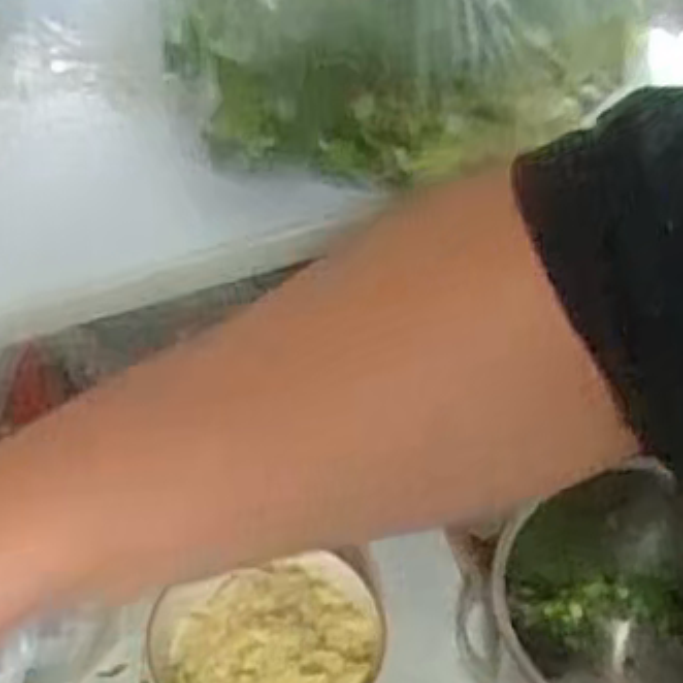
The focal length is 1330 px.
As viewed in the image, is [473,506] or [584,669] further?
[584,669]

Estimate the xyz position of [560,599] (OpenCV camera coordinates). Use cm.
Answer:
(11.0, 13.0, 66.4)

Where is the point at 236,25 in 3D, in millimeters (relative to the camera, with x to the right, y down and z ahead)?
(-40, -122, 521)

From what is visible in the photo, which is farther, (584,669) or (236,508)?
(584,669)

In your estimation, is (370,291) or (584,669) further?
(584,669)

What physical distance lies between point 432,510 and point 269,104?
0.19m

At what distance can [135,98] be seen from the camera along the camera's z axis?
1.913ft

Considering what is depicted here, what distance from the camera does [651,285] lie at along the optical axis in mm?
400

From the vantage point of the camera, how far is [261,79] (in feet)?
1.71

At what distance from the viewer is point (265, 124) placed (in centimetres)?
53.2

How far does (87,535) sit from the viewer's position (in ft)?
1.25

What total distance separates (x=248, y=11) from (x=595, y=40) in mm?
140

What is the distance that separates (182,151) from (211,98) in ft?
0.16

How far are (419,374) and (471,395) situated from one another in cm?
1.9

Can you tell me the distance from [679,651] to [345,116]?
1.026 feet

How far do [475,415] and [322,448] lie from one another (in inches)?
1.96

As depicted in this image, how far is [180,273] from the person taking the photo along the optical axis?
0.53 m

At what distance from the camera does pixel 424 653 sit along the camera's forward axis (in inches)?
26.66

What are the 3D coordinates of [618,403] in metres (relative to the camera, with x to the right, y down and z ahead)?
(0.087, 0.020, 0.417)

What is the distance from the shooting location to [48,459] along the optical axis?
0.38 metres

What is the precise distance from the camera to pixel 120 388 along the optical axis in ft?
1.30
